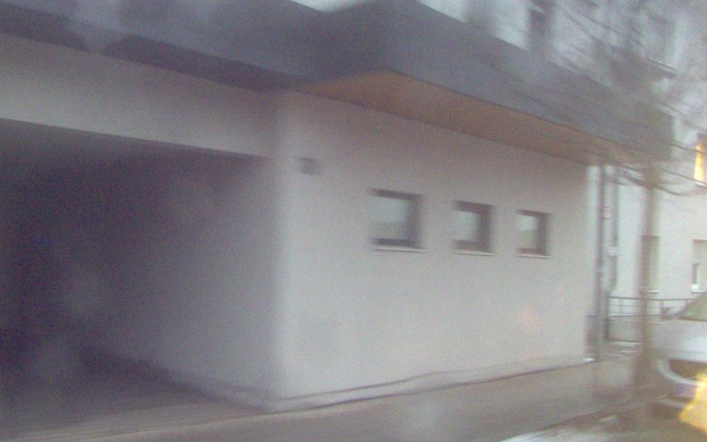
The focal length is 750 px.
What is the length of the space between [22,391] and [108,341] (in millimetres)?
2527

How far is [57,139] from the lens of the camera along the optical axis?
795 cm

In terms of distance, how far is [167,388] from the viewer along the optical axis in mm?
7813

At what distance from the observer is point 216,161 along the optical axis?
8156 millimetres

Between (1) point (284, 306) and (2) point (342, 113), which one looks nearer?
(1) point (284, 306)

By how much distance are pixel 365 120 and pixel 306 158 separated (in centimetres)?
104

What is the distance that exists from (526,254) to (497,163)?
1489 mm

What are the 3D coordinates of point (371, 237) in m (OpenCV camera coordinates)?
(0.17, 0.18, 8.33)

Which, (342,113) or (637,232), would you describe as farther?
(637,232)

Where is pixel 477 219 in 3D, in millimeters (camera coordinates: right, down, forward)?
(1587, -3, 10389)

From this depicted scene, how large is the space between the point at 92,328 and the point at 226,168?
3.78m

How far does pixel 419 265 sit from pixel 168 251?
2.99 meters

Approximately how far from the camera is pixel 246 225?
774 cm

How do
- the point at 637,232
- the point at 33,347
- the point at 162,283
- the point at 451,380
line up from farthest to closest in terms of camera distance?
the point at 637,232, the point at 33,347, the point at 451,380, the point at 162,283

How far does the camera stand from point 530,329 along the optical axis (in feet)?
37.1

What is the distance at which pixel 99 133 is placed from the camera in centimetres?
621

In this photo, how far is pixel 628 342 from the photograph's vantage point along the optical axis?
16674 millimetres

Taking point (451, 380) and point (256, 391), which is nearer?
point (256, 391)

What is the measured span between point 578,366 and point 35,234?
886 cm

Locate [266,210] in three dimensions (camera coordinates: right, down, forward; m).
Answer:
(-0.88, -0.11, 7.52)

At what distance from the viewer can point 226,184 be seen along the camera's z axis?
8.04 m

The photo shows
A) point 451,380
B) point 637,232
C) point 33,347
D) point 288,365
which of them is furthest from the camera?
point 637,232

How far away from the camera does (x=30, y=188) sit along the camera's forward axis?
12153 millimetres
